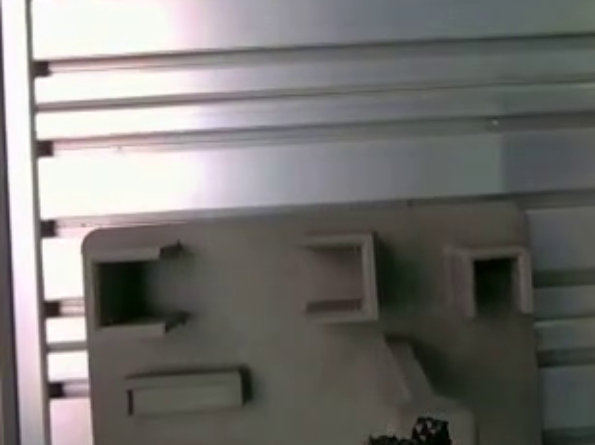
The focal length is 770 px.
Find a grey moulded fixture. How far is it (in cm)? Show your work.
Location: (301, 338)
Endpoints: (91, 395), (537, 369)
Span in pixels = sqrt((537 - 91)**2 + (395 - 369)**2) = 447 px
Real span ~ 21.8 cm
Depth = focal length * real span / span in pixels = 770 * 21.8 / 447 = 37.6 cm
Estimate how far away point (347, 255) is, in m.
0.37
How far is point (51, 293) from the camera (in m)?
0.38
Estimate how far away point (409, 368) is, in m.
0.30
